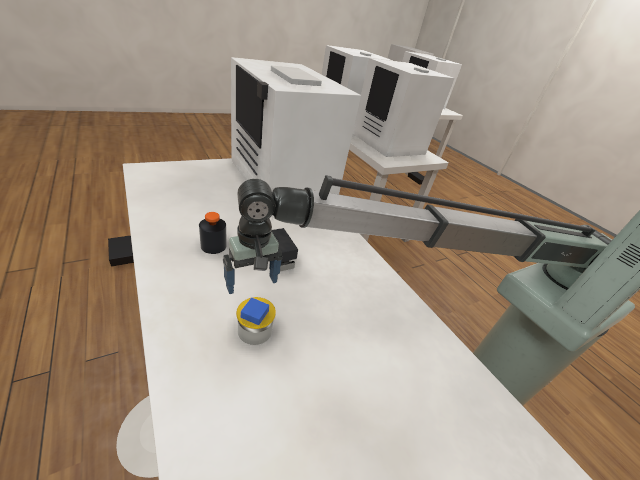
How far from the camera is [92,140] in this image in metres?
3.258

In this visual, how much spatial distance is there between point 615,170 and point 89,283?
4.930m

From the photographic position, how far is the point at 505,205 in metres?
3.644

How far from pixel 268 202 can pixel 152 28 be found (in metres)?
4.345

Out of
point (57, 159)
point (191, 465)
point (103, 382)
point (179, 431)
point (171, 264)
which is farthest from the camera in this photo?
point (57, 159)

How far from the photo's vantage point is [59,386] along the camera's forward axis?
136.9 centimetres

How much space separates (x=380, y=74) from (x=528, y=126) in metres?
3.112

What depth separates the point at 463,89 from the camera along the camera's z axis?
480.0 cm

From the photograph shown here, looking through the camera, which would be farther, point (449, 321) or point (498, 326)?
point (449, 321)

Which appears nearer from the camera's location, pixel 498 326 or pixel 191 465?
pixel 191 465

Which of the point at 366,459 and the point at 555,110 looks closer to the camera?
the point at 366,459

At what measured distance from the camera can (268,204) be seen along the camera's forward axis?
58.2cm

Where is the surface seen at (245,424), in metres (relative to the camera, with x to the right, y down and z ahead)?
(-0.164, 0.406, 0.693)

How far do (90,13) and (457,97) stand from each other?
4.859 m

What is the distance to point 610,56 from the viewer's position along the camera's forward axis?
130.12 inches

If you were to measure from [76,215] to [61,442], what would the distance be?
1629 millimetres

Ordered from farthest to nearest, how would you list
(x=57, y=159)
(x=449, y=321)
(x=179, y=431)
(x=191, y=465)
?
(x=57, y=159) → (x=449, y=321) → (x=179, y=431) → (x=191, y=465)

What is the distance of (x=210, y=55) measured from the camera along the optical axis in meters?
4.110

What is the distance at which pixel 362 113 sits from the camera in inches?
90.57

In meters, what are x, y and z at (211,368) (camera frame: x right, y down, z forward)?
(-0.269, 0.319, 0.780)

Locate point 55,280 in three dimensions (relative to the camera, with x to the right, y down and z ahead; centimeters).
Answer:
(-151.7, 23.2, 180.5)

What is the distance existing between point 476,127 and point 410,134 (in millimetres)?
3257

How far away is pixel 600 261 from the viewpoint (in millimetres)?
854
